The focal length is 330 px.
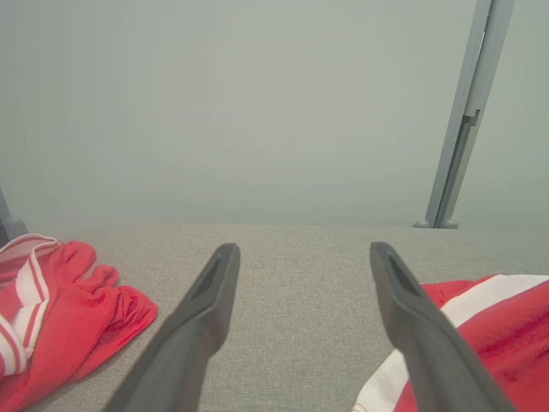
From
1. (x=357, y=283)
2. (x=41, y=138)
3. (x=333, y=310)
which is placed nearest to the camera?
(x=333, y=310)

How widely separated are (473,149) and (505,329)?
62.4 centimetres

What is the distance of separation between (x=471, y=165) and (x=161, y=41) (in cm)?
69.9

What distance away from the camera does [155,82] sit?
26.27 inches

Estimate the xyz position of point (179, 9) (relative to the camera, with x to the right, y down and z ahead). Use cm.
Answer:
(-16.6, -34.6, 61.7)

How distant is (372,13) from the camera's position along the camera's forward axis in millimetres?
610

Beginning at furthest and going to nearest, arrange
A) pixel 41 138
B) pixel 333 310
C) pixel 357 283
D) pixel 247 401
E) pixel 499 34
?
pixel 41 138 → pixel 499 34 → pixel 357 283 → pixel 333 310 → pixel 247 401

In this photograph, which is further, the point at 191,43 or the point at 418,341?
the point at 191,43

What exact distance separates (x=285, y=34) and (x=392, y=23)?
0.664ft

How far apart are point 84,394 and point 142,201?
1.881ft

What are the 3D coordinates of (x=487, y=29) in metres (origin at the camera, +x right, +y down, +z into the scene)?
(0.420, -0.352, 0.619)

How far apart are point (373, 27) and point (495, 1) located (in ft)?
0.80

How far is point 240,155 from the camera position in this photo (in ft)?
2.37

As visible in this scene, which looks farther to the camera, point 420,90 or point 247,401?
point 420,90

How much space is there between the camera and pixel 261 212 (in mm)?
775

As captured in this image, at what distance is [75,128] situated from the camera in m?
0.71

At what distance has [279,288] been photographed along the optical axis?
336mm

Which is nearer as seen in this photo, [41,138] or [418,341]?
[418,341]

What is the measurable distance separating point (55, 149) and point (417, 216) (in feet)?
2.66

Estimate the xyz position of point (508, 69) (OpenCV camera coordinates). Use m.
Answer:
(0.483, -0.285, 0.639)

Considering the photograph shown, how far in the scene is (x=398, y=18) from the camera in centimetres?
61.0

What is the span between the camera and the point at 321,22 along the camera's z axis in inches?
24.36

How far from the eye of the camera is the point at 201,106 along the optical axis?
0.69m
